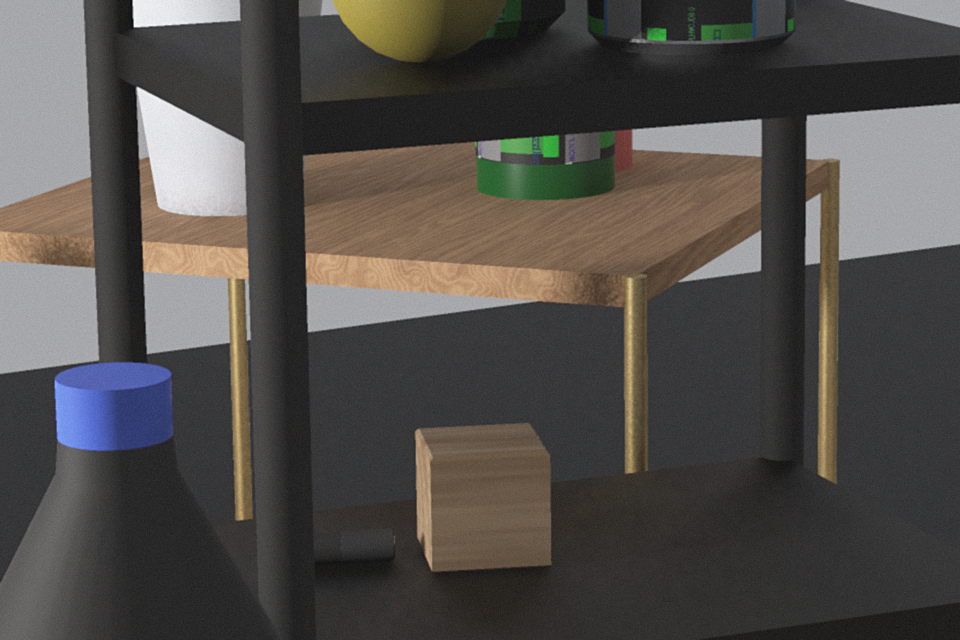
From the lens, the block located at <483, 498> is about 103 centimeters away.
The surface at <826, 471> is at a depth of 143 centimeters.
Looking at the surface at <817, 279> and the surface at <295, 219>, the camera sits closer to the surface at <295, 219>.
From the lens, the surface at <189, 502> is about 81 centimeters away.
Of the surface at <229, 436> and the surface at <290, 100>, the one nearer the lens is the surface at <290, 100>.
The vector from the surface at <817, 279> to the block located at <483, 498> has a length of 552 centimeters.
